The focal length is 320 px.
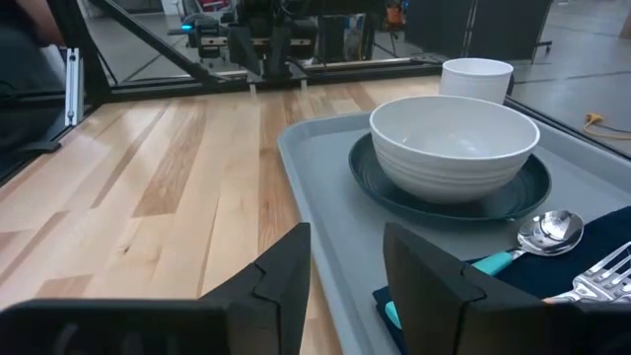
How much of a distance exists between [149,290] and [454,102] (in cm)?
35.6

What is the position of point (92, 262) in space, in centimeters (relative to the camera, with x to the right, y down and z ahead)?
(-19.9, 7.4, 28.1)

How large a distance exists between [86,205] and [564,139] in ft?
1.849

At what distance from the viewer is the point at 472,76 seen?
15.73 inches

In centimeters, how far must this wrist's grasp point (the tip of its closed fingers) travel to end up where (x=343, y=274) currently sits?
15.6

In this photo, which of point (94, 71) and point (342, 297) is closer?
point (342, 297)

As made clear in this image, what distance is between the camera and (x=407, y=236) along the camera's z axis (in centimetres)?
9.4

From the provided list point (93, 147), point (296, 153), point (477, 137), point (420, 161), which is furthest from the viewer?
point (93, 147)

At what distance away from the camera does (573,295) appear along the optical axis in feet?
0.740

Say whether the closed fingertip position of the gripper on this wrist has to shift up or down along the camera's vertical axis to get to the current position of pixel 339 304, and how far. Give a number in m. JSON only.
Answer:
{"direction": "down", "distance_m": 0.065}

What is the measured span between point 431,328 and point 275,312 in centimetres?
3.8

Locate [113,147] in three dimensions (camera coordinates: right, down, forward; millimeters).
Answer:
(-305, -47, 477)

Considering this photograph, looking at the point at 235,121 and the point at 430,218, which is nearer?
the point at 430,218

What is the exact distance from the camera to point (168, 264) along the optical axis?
0.903 feet

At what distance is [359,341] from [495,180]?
176mm

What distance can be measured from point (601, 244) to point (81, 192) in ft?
1.702

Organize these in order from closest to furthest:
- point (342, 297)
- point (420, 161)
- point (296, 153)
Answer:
point (342, 297)
point (420, 161)
point (296, 153)

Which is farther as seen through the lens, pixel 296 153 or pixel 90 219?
pixel 296 153

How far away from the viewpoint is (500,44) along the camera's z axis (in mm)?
3448

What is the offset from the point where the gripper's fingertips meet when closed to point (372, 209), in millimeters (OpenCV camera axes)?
(44, 12, 218)

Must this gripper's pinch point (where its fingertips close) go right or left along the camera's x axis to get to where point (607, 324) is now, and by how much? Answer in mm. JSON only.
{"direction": "right", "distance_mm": 23}

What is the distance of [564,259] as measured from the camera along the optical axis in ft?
0.824

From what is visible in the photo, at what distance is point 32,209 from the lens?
351 millimetres

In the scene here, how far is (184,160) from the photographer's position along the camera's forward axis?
0.436 metres

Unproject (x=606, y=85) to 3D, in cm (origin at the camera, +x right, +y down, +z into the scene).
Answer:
(280.7, -91.2, 310.0)

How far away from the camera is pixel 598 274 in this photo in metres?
0.236

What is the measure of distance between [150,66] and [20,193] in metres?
0.454
